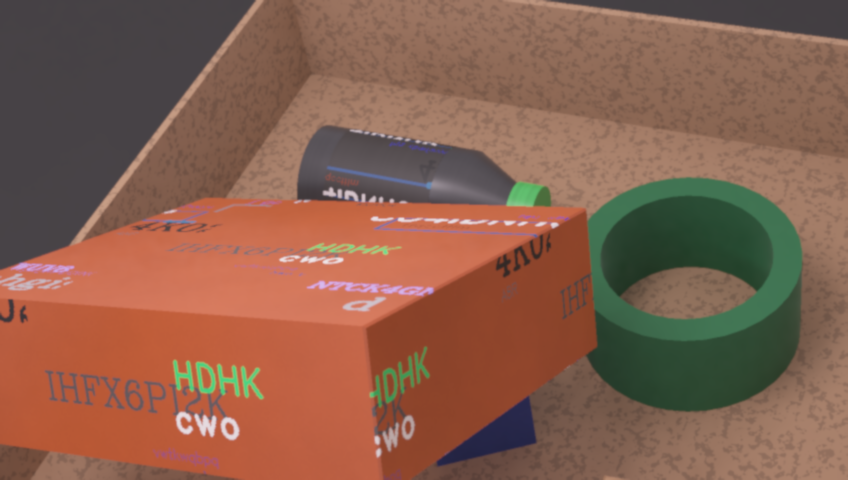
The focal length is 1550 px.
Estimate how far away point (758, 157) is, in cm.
79.6
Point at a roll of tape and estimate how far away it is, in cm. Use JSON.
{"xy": [704, 346], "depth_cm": 65.7}
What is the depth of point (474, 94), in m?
0.859
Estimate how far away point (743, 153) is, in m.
0.799
